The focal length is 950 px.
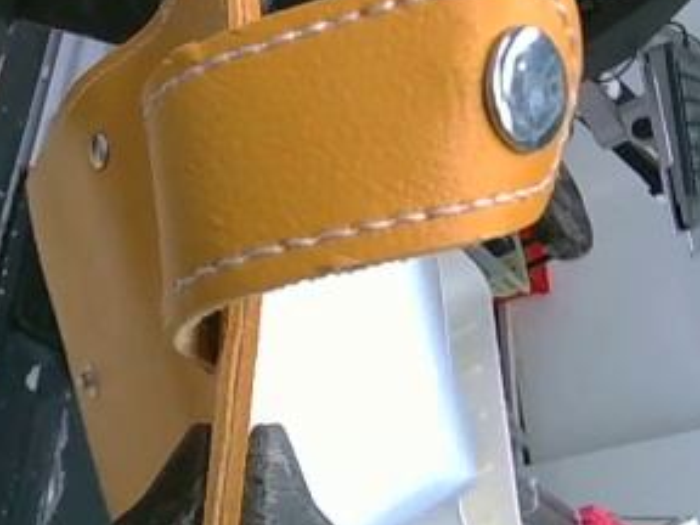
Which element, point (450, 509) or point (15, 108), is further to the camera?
point (450, 509)

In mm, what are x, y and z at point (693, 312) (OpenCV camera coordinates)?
(1038, 153, 2919)

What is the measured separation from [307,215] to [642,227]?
3.248 metres

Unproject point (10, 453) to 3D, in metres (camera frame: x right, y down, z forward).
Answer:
(-0.199, 0.112, 0.541)

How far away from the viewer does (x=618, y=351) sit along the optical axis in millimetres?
2979

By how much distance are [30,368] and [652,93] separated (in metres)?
0.514

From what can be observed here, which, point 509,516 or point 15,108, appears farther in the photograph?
point 509,516

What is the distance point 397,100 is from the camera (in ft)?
0.297

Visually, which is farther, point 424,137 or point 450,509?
point 450,509

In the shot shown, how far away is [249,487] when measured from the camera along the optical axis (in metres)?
0.111

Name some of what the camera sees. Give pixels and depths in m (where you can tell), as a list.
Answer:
- card holder (331, 142): 0.091 m
- shiny metal snap (526, 91)

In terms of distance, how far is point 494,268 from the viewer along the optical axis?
42.09 inches

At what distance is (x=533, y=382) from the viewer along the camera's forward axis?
10.122 feet

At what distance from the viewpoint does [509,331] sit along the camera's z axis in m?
3.257

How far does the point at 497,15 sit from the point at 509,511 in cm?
81.6

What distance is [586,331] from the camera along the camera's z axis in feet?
10.118

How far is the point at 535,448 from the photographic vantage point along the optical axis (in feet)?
9.643

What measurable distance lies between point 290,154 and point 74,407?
53.4 centimetres
